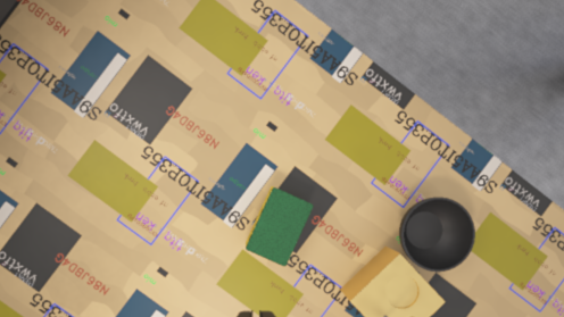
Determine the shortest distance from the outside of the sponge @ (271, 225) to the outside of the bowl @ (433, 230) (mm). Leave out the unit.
121
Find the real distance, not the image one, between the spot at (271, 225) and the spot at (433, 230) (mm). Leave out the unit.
238
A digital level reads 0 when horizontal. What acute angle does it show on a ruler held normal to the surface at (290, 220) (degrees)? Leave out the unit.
90
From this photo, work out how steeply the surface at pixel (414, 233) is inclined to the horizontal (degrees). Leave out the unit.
1
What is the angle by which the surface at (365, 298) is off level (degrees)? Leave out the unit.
1
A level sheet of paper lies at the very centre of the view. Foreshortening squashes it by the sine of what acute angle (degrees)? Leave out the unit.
82
